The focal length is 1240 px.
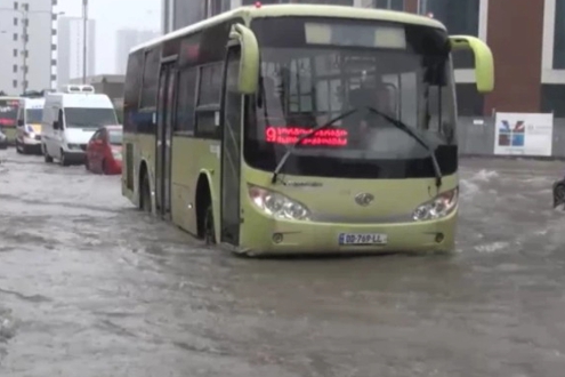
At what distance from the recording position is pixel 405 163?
13.3 meters

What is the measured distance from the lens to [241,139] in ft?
43.0

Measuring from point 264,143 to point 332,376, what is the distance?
206 inches

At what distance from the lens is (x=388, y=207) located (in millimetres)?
13319

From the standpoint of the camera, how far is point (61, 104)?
4005cm

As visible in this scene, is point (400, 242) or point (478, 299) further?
point (400, 242)

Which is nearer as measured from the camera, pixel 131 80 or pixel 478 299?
pixel 478 299

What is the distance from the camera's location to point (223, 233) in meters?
14.1

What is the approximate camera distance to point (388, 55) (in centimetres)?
1331

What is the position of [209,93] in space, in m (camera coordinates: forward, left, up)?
(14.80, 0.87, 1.14)

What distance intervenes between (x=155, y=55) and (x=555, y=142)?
3824 centimetres

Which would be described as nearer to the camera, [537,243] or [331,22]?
[331,22]

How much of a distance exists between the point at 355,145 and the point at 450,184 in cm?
122

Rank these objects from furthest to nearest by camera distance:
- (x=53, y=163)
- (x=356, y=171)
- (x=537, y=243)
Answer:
1. (x=53, y=163)
2. (x=537, y=243)
3. (x=356, y=171)

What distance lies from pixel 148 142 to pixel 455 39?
6542 mm

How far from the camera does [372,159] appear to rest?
13183 mm

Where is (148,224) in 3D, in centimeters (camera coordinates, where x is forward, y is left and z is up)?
(1826, 197, -53)

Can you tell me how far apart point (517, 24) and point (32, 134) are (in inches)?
906

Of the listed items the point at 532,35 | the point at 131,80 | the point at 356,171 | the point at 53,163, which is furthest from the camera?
the point at 532,35

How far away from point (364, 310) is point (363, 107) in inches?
117

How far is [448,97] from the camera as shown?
13.4m

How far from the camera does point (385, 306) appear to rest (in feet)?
36.1

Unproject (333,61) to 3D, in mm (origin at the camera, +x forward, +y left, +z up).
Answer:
(13121, -543, 1345)
